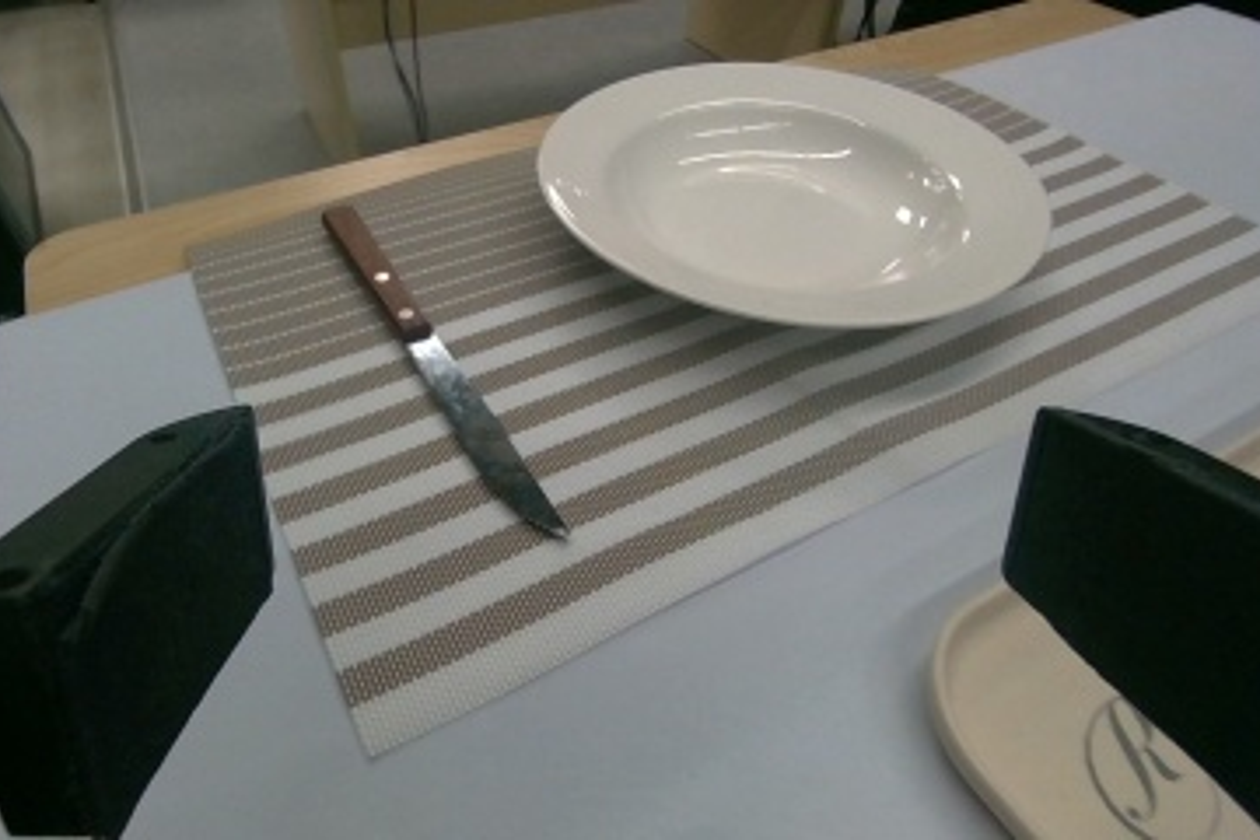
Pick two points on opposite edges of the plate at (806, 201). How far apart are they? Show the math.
Physical size ≈ 20.6 cm
Opposite edges: (542, 163), (1049, 227)
Size in the image = sqrt((1049 - 542)^2 + (227 - 163)^2) = 511 px
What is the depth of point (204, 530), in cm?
7.7
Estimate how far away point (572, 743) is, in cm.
19.7
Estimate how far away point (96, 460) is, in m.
0.26
